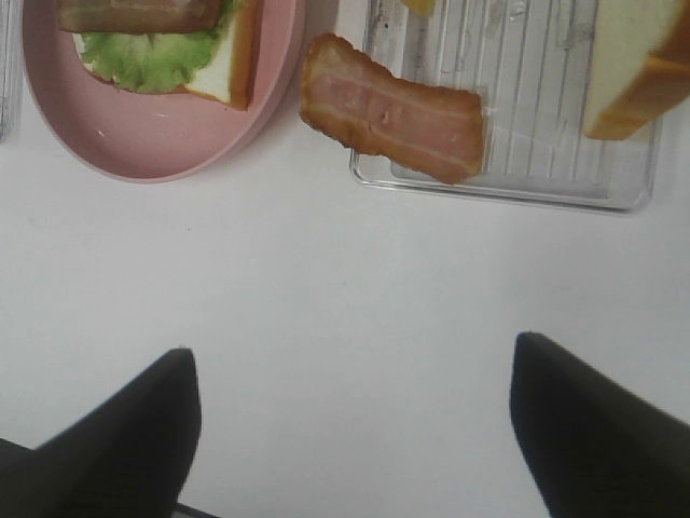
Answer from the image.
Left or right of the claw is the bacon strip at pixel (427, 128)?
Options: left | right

right

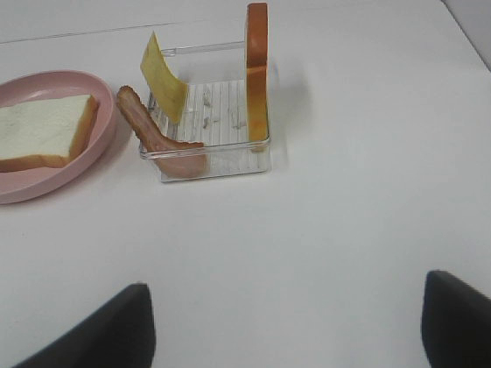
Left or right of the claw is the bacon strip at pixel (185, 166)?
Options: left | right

left

